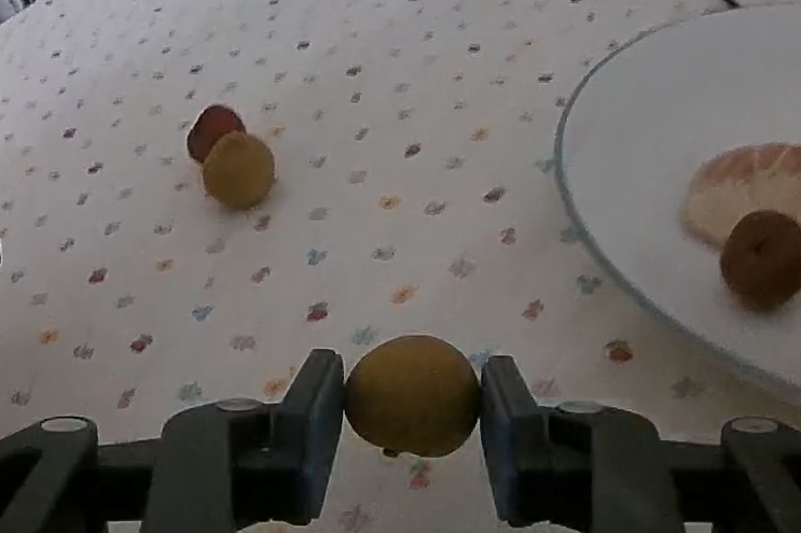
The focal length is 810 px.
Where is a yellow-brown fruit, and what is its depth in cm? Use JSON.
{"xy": [411, 394], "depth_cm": 12.6}
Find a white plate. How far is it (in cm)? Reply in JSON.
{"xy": [621, 103], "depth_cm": 25.2}
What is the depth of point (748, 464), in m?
0.078
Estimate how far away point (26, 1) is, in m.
2.144
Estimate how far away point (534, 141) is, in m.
0.296
